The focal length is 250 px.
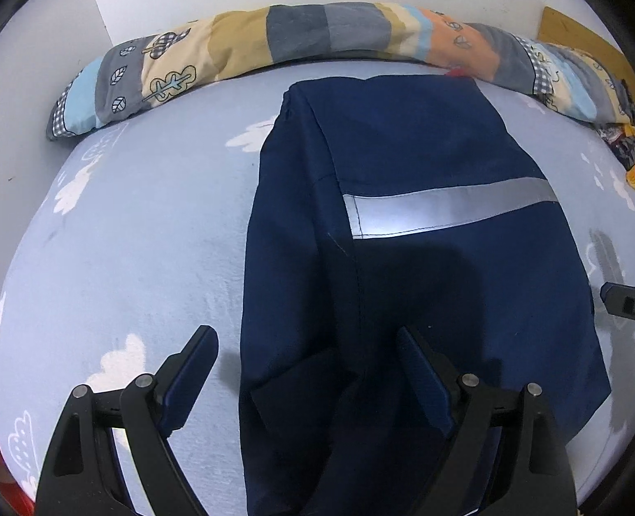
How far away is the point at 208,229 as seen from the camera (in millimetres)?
191

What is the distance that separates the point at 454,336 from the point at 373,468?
0.07 metres

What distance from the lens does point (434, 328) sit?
0.329 ft

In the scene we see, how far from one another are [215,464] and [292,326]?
10.4 centimetres

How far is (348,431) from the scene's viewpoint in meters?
0.09

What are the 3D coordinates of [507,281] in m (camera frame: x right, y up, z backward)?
(0.100, -0.012, -0.104)

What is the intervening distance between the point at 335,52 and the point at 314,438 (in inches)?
20.78

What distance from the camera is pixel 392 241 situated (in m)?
0.12

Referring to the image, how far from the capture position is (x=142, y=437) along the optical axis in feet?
0.13

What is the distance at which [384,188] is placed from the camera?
127mm

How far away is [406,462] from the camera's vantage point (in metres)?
0.08

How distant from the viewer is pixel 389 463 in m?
0.08

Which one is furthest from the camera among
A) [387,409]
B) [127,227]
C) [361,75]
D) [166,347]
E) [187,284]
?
[361,75]

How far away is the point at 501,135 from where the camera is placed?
0.16 meters

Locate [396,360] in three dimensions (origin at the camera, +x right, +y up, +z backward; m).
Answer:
(0.034, -0.044, -0.099)

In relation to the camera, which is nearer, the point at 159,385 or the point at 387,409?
the point at 159,385

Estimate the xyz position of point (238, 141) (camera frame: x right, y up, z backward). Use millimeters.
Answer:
(-87, 131, -252)

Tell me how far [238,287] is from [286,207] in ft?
0.22

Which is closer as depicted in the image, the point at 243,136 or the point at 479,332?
the point at 479,332

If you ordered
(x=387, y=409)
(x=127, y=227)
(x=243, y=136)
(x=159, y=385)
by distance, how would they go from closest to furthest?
(x=159, y=385) < (x=387, y=409) < (x=127, y=227) < (x=243, y=136)

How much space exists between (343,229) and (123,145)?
1.419ft

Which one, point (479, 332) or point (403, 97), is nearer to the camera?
point (479, 332)
